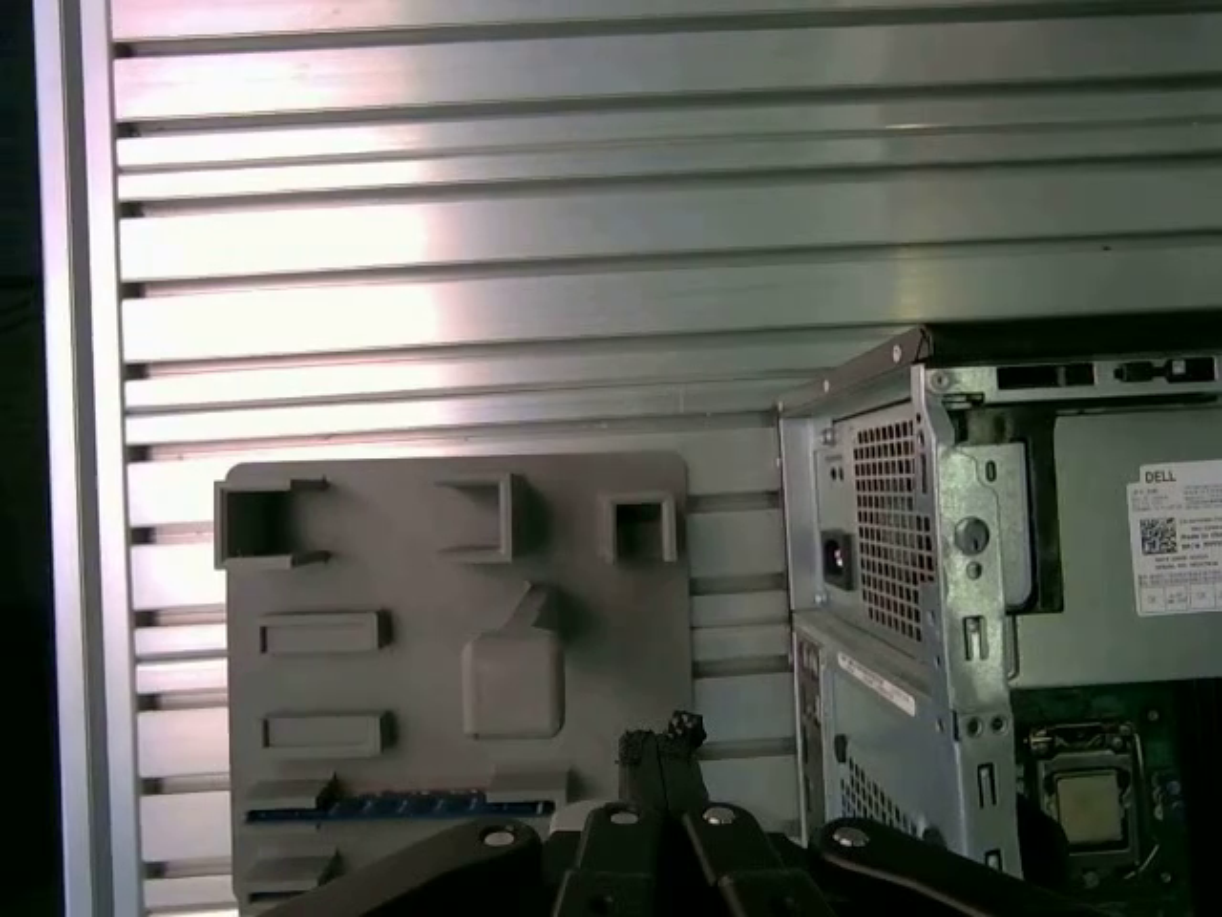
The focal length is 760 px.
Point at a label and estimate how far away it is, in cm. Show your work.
Position in the image: (1177, 497)
Edge pixels: (1175, 465), (1175, 614)
Size in the image = 614 - 465 = 149 px
Real size: about 4.2 cm
Depth = focal length * real size / size in the image = 760 * 4.2 / 149 = 21.4 cm
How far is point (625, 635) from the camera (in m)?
0.359
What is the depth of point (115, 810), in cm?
35.7
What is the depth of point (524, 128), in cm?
37.2
